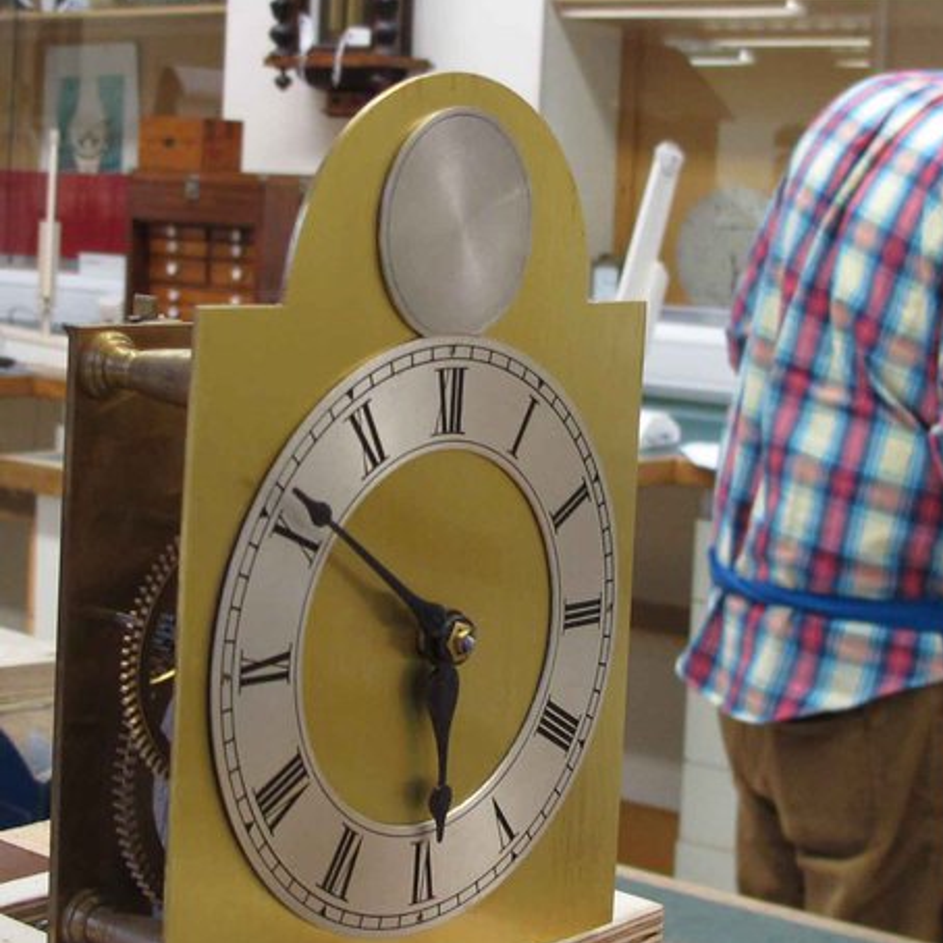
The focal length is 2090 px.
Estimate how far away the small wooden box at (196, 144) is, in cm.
480.5
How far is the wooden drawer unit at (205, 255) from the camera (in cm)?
413.3
